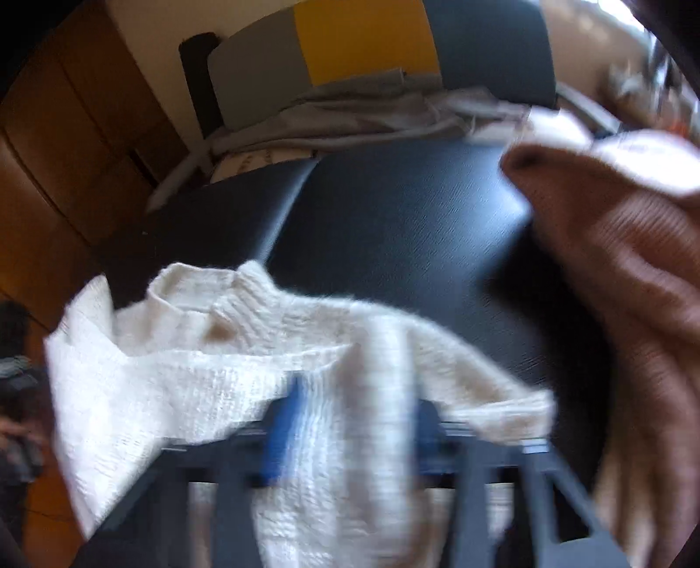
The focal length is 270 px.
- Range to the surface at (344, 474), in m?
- 0.091 m
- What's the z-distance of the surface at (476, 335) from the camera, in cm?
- 15.1 cm
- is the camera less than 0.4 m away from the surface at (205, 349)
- Yes
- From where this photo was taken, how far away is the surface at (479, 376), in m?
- 0.120 m
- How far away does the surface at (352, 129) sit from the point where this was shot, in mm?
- 519 mm
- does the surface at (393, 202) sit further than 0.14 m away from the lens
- Yes
